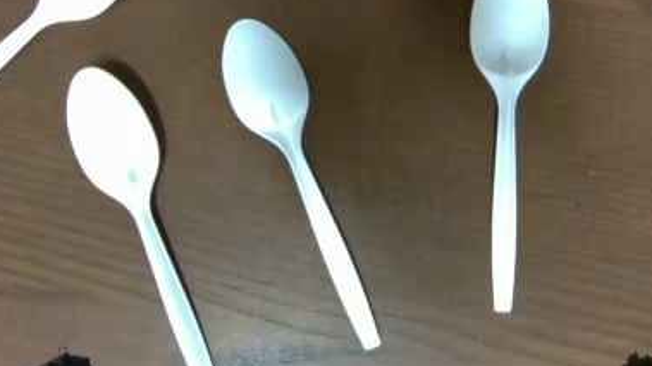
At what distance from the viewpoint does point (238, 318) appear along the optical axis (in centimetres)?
26.7

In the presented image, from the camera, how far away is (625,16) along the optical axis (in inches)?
10.57

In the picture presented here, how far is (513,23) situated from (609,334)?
0.510 ft

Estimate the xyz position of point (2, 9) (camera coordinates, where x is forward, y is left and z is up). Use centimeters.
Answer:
(27.9, 15.8, 8.5)

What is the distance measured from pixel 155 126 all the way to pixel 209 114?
1.04 inches

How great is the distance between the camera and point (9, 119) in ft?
0.906

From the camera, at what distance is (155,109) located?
10.78 inches

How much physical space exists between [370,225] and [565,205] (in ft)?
0.310

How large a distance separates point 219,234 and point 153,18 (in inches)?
4.34

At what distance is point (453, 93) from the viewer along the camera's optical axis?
0.269 meters

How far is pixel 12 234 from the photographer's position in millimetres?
273

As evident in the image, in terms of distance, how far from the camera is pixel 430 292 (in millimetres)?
264

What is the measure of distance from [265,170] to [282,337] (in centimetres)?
8.0

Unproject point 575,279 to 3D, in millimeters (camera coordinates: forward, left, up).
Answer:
(262, -120, -46)

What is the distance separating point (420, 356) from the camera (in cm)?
26.3

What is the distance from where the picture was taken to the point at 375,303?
0.870 ft

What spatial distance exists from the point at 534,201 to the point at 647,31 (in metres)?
0.102

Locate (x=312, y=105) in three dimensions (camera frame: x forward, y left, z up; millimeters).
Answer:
(271, 6, 37)
